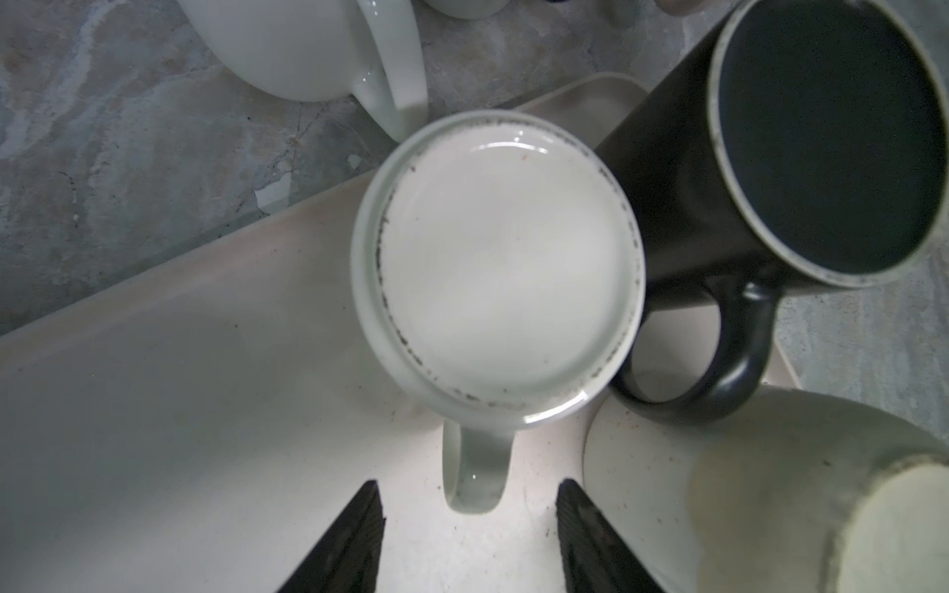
Q1. So that the arms' paths don't cross, which object should the left-hand arm in the image handle, the black mug at column 776, row 161 or the white mug at column 496, row 254?
A1. The white mug.

Q2. Suppose the white mug at column 496, row 254 got nudged directly toward the black mug at column 776, row 161. Would it move to the right or left in the image?
A2. Right.

Q3. Viewing this photo on a small screen that starts at the top and scrolls down, which of the white mug at column 496, row 254 or the black mug at column 776, row 161 comes into view first?
A3. The black mug.

